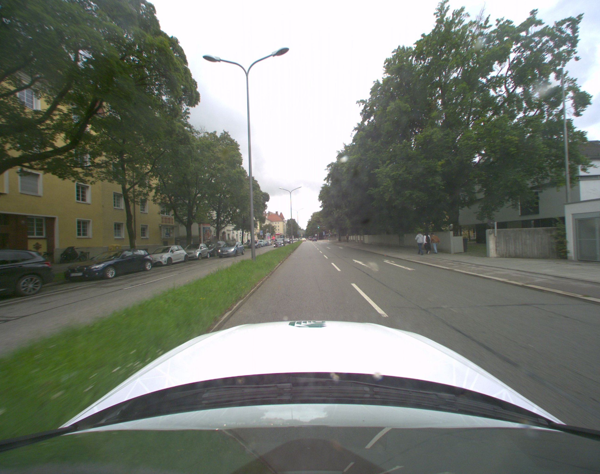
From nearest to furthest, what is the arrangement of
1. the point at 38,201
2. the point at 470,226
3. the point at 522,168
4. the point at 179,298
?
the point at 179,298
the point at 522,168
the point at 38,201
the point at 470,226

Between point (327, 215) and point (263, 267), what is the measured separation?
50012 millimetres

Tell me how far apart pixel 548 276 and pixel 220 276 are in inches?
414

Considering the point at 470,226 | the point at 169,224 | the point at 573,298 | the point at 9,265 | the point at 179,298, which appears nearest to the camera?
the point at 179,298

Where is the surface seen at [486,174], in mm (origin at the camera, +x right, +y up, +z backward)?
(12259, 4083, -15127)

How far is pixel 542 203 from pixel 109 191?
40918 millimetres

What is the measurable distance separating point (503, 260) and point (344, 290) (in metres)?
9.99

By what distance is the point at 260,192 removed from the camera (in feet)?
140

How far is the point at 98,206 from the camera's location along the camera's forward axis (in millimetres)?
21212

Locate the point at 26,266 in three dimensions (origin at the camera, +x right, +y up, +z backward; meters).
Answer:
(-9.52, -1.03, -7.69)

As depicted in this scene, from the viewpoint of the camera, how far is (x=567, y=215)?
11.9 m

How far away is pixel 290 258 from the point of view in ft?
54.6

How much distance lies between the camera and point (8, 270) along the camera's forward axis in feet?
23.7

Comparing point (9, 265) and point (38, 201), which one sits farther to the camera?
point (38, 201)

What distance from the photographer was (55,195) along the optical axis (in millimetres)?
17592

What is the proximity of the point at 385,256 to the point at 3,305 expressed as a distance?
18376 millimetres

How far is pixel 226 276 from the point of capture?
6.52 metres

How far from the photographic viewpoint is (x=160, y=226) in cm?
2988

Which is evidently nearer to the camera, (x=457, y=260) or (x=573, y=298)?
(x=573, y=298)

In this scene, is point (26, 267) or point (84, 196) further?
point (84, 196)

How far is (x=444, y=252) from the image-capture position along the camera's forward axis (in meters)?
16.5

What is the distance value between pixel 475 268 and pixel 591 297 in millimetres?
4472

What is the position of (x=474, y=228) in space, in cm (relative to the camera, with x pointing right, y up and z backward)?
(2789, 111, -3668)
